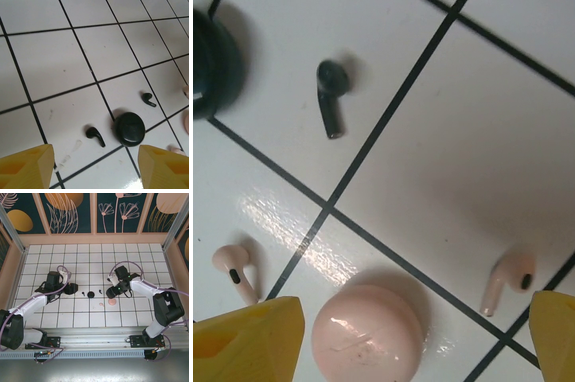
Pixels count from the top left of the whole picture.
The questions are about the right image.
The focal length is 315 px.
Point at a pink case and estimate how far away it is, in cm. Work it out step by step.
Pixel: (366, 331)
Opposite edges: (311, 333), (422, 333)
Size in pixels = 422 − 311 = 111 px
True size ≈ 4.9 cm
Distance from the camera = focal length × true size / size in pixels = 315 × 4.9 / 111 = 13.9 cm
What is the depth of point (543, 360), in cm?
8.4
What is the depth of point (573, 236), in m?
0.129
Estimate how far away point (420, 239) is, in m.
0.141
